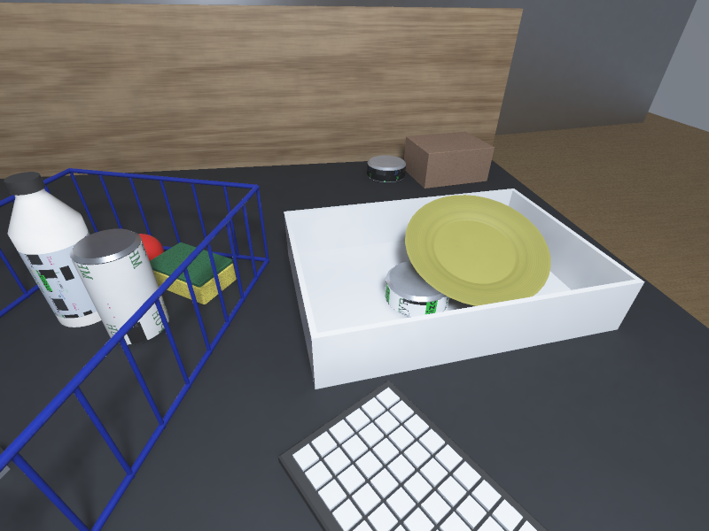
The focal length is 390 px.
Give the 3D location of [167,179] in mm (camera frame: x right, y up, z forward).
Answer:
(-258, 119, 531)

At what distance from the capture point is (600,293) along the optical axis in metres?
0.428

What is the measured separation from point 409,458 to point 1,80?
0.967 metres

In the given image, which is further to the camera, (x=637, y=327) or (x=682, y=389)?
(x=637, y=327)

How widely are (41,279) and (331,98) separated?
641 millimetres

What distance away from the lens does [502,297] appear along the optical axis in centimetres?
47.1

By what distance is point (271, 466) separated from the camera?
336mm

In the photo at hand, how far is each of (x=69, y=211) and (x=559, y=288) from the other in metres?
0.621

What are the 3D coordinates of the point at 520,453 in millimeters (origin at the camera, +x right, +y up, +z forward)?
(150, -170, 349)

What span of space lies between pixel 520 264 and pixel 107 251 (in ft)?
1.588

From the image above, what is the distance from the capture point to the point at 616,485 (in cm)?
32.7

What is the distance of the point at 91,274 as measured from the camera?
1.260 ft

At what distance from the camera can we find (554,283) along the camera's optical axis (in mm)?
550

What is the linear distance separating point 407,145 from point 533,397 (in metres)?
0.621

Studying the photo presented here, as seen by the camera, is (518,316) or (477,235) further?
(477,235)

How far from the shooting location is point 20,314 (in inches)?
19.17

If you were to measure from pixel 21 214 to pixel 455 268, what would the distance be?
0.490m

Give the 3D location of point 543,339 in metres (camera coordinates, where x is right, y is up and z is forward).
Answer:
(0.222, -0.087, 0.453)

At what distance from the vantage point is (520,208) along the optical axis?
24.47 inches

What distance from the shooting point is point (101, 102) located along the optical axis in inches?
30.59

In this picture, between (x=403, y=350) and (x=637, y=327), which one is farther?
(x=637, y=327)
